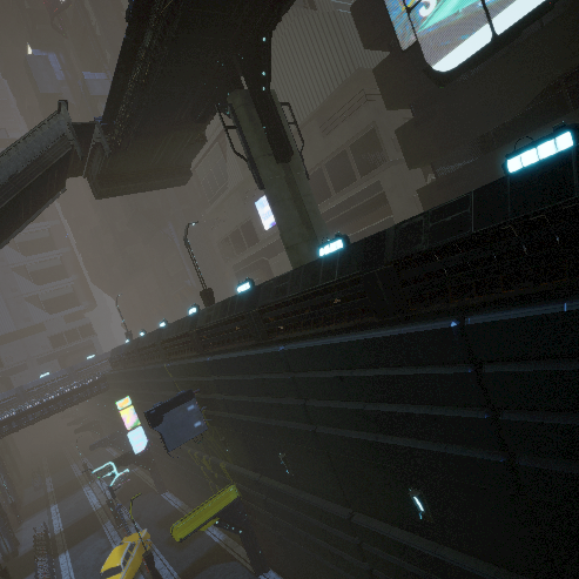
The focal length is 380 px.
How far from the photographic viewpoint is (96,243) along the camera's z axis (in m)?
68.4

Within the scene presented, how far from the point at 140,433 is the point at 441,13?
33454 millimetres

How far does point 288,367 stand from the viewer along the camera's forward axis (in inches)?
472

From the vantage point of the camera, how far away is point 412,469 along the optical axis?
29.9 ft

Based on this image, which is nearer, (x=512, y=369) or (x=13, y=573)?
(x=512, y=369)

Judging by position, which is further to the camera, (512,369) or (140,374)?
(140,374)

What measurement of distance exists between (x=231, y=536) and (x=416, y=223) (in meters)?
23.7

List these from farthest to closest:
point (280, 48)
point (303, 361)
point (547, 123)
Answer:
point (280, 48) > point (547, 123) > point (303, 361)

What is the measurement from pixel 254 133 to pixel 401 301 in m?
9.37

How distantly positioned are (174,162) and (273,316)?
1498 cm

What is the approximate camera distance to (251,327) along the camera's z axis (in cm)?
1386

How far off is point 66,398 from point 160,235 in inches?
932

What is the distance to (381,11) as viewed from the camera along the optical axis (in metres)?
17.4

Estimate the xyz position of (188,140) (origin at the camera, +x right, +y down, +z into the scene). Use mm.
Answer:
(-5659, -8253, 21232)

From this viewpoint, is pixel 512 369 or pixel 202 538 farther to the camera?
pixel 202 538

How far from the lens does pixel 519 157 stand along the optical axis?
7.55m

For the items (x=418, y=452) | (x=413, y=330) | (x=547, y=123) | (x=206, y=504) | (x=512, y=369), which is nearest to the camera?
(x=512, y=369)

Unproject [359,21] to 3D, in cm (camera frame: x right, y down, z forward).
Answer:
(323, -1236, 1825)

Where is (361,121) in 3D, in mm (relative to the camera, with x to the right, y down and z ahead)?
(4528, -10641, 24762)

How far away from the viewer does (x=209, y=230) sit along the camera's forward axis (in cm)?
5043

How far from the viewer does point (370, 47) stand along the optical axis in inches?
730

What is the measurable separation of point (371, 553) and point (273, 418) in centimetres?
525

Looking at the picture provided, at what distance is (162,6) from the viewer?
1252cm
